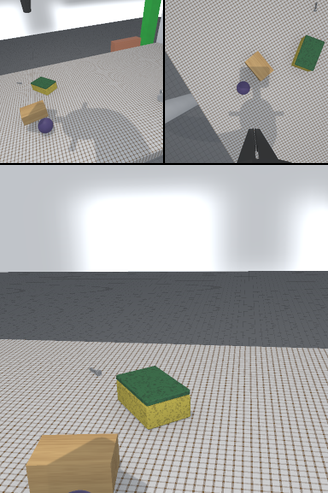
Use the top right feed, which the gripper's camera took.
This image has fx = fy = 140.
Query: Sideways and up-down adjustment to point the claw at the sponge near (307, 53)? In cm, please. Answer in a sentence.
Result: The alignment correction needed for the sponge near (307, 53) in the gripper's frame is 17.5cm right and 8.7cm up.
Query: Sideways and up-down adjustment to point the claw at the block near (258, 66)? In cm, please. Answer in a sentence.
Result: The alignment correction needed for the block near (258, 66) in the gripper's frame is 3.1cm right and 5.0cm up.
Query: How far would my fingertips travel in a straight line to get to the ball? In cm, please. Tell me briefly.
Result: Measured from the fingertips, the ball is 26.6cm away.
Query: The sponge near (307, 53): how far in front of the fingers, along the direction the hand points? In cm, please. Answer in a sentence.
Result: Along the gripper's pointing direction, the sponge near (307, 53) lies ahead of the fingertips by 29.0cm.
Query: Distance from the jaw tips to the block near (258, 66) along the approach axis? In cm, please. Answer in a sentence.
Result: Along the gripper's pointing direction, the block near (258, 66) lies ahead of the fingertips by 28.6cm.
